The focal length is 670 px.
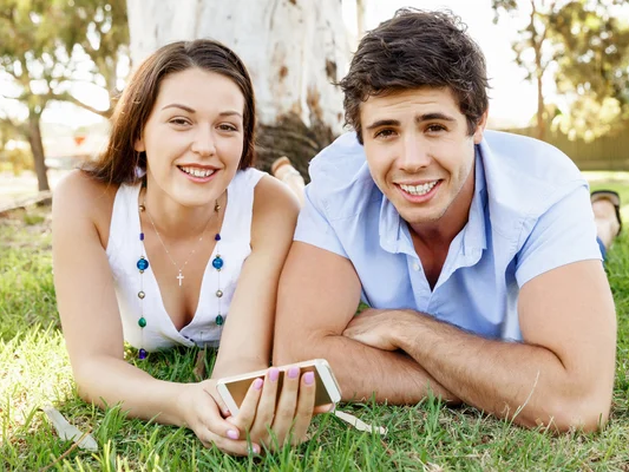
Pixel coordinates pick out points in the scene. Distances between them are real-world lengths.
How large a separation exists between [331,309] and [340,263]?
201 mm

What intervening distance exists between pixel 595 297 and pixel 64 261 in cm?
187

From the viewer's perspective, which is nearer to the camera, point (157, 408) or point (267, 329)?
point (157, 408)

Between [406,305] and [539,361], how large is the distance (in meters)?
0.69

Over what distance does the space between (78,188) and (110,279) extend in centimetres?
42

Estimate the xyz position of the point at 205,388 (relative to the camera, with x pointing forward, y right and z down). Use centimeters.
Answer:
(199, -32, 45)

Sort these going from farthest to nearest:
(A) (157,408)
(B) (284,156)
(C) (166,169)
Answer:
(B) (284,156)
(C) (166,169)
(A) (157,408)

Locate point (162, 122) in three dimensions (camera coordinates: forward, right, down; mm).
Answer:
(2508, -570, -427)

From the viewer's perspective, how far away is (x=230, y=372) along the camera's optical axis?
235cm

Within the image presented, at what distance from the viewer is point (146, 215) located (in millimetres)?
2800

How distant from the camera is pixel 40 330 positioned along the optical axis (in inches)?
124

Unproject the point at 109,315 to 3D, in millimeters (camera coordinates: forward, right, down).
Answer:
(2433, -745, 289)

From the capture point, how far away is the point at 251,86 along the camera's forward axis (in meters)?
2.77

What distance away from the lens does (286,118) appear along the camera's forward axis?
478 cm

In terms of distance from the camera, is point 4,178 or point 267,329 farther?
point 4,178

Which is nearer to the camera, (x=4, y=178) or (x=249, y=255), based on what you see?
(x=249, y=255)

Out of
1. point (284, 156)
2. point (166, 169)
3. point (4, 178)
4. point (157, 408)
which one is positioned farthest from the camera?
point (4, 178)

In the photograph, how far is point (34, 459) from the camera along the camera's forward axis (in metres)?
1.87

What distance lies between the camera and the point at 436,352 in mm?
2246

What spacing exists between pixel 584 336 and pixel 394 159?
867 millimetres

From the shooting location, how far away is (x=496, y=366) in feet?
7.00

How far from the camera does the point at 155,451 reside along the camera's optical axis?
1889 mm

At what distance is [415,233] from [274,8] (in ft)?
8.31
